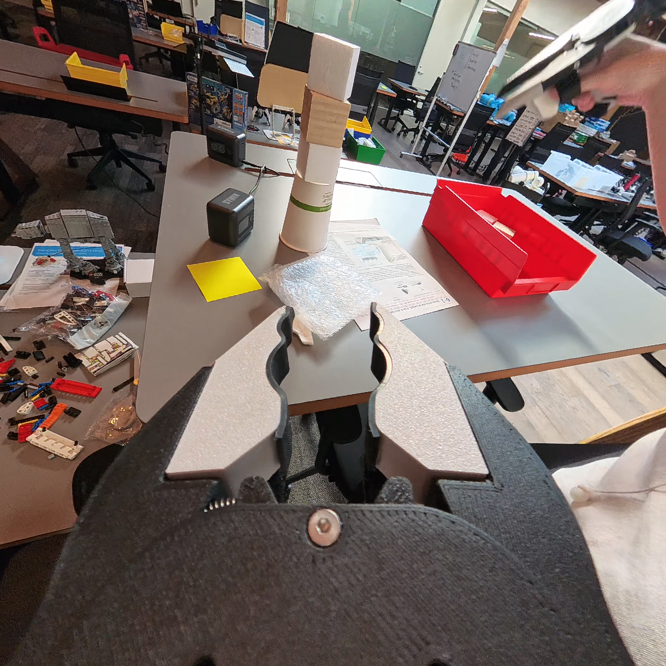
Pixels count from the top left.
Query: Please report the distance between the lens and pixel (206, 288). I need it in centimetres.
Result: 37.5cm.
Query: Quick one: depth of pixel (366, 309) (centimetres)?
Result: 42.8cm.
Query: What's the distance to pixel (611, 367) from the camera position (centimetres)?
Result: 224.9cm.
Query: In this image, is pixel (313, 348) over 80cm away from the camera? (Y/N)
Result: N.
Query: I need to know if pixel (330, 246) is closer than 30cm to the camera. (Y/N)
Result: N.
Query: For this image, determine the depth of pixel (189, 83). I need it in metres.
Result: 1.517m.
